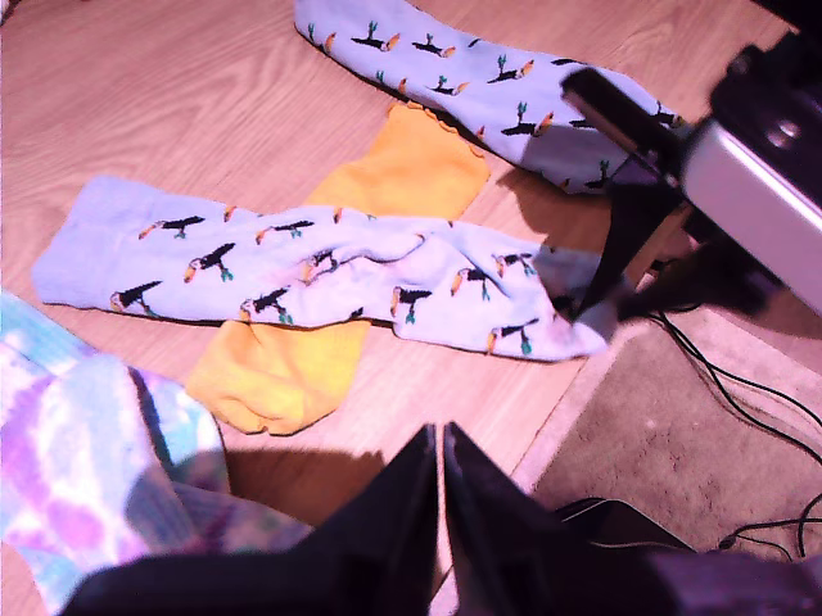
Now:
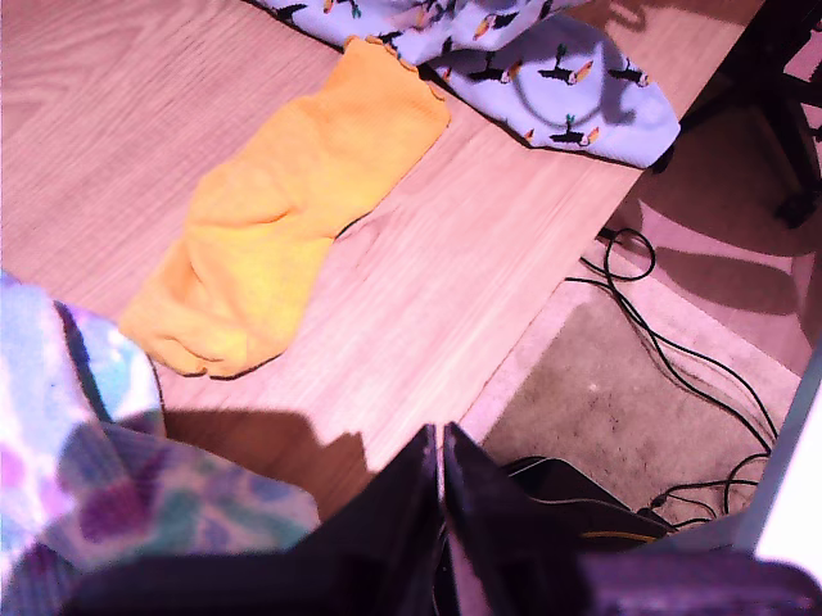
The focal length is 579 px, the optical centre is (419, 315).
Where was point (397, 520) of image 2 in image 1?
on the gripper
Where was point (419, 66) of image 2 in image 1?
[455, 125]
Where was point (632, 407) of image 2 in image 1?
[693, 443]
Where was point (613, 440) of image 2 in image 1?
[675, 479]
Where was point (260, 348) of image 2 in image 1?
[315, 405]
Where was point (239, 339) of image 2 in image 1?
[296, 397]
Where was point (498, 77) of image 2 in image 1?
[531, 131]
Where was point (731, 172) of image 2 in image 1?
hidden
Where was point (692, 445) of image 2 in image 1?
[761, 483]
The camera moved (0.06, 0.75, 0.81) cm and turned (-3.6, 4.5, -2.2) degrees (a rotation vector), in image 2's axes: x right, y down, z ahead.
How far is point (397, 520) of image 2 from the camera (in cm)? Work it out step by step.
Match in image 1: it moves with the camera, so can't triangulate
Estimated depth ≈ 8.8 cm
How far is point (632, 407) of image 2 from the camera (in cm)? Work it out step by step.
Match in image 1: (693, 443)
Lens distortion: small
Corrected for the turn = (693, 443) rotated by (3.6, -4.5, 2.2) degrees = (632, 411)
Shift in y = 411 - 407 = 4 px, too small to triangulate
Estimated depth ≈ 114.3 cm
